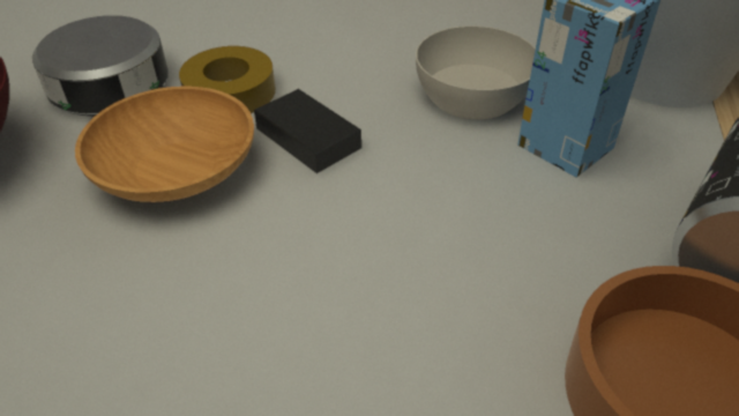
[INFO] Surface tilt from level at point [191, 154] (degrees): 0
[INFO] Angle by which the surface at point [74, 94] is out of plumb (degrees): 0
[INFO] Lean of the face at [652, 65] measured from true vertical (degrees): 10
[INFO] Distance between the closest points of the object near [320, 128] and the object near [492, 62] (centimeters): 6
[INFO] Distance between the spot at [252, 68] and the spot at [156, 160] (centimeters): 10
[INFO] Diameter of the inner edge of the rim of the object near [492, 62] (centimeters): 8
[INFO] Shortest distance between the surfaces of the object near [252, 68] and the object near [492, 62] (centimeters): 10
